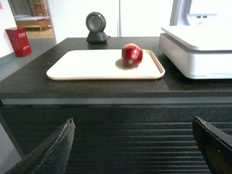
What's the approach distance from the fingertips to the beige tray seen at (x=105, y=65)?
The beige tray seen at (x=105, y=65): 34.7 centimeters.

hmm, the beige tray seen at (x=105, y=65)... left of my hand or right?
Left!

